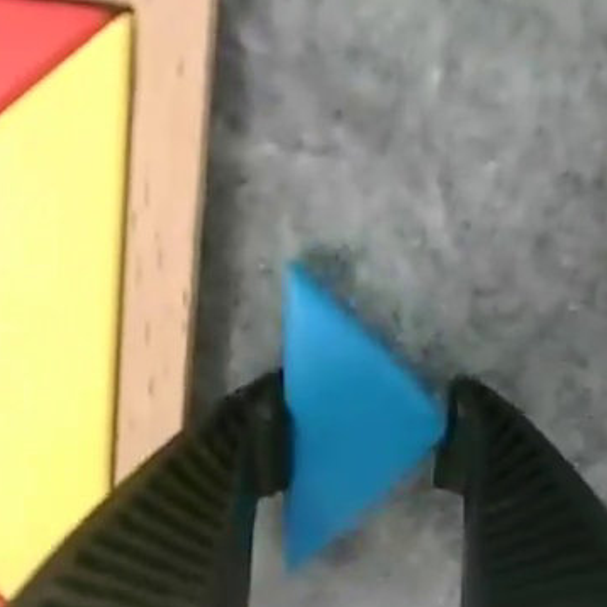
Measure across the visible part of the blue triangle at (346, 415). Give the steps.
Physical span ≈ 2.2 cm
Opposite edges: (292, 416), (443, 414)
Apparent span = √((443 − 292)² + (416 − 414)²) = 151 px
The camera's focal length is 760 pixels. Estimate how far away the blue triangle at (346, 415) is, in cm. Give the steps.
Distance from the camera = focal length × physical span ÷ apparent span = 760 × 2.2 ÷ 151 = 11.1 cm
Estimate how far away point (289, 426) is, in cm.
11.1
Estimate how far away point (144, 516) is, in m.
0.09
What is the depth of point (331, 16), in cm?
10.7
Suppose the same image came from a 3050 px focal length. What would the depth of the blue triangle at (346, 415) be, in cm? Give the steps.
Distance from the camera = focal length × physical span ÷ apparent span = 3050 × 2.2 ÷ 151 = 44.4 cm
